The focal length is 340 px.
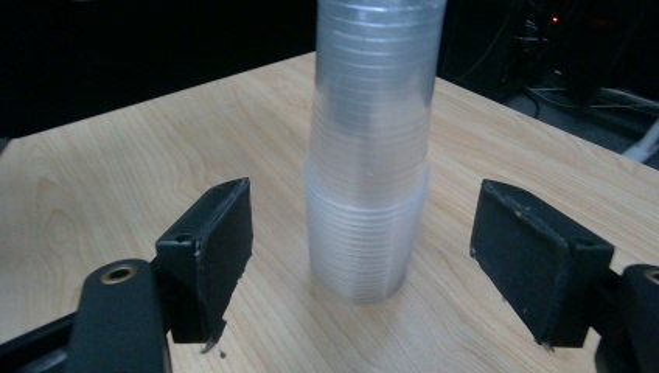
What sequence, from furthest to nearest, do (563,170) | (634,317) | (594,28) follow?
(594,28) > (563,170) > (634,317)

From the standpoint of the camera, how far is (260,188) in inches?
12.26

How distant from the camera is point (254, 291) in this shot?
0.764 feet

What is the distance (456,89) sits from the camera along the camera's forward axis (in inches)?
18.18

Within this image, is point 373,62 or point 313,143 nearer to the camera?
point 373,62

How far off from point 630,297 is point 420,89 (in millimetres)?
101

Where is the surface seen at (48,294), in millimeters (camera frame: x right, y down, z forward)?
(-192, 75, 230)

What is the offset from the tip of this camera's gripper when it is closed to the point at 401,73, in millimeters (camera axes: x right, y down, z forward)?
(19, -50, 18)

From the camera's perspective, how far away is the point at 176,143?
14.32 inches

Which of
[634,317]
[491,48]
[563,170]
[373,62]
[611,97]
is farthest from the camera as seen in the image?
[611,97]

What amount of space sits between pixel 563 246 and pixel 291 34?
1.048 meters

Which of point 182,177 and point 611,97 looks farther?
point 611,97

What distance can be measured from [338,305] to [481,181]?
0.188 m

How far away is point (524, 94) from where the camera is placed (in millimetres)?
1682

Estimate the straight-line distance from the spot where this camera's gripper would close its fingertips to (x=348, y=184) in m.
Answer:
0.050

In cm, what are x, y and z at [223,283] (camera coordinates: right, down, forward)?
(-2.4, 2.3, 7.8)

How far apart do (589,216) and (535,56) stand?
1.606 meters

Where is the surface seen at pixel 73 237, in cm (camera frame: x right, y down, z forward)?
(-20.4, 4.1, 26.8)

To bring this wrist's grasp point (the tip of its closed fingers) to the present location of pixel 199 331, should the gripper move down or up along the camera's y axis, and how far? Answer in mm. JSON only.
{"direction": "down", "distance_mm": 24}

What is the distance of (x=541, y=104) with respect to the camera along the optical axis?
5.319ft

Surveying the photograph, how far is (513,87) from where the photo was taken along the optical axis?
5.232 feet

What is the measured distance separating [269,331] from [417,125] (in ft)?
0.507

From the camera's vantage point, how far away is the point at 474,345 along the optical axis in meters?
0.206

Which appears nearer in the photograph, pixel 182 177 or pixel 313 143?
pixel 313 143

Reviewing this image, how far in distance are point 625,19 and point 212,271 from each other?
175.5 cm

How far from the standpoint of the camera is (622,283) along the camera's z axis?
0.206 ft

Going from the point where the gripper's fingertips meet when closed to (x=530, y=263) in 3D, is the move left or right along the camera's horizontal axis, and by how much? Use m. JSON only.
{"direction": "right", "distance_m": 0.037}
